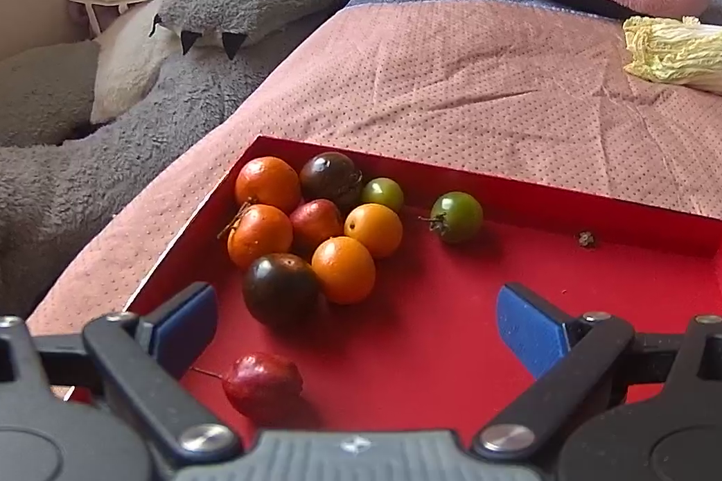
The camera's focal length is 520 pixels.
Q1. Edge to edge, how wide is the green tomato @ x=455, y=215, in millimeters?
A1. 33 millimeters

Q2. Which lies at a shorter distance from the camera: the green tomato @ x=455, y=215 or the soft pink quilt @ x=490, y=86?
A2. the green tomato

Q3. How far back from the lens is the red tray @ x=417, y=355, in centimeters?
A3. 24.5 centimeters

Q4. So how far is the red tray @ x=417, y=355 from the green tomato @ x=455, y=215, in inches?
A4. 3.4 inches

